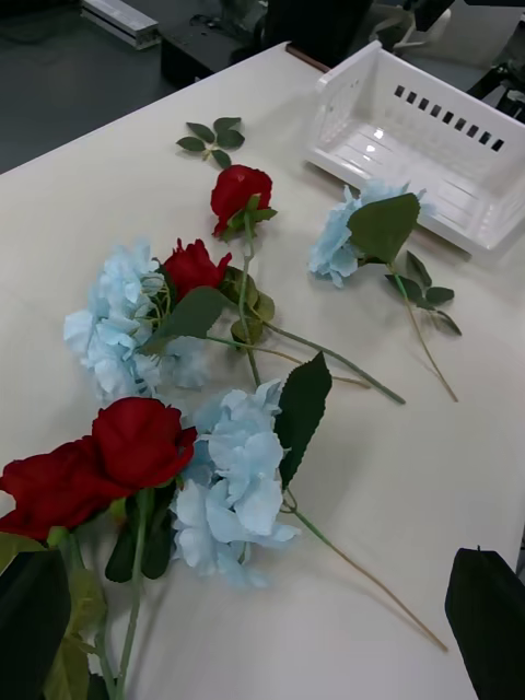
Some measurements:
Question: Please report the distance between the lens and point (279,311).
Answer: 51.9 centimeters.

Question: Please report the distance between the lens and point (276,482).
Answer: 28.5 centimeters.

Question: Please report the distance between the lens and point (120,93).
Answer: 201.0 centimeters.

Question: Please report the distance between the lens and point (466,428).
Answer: 49.1 centimeters.

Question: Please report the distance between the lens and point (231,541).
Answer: 30.3 centimeters.

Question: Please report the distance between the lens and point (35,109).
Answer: 180.0 centimeters.

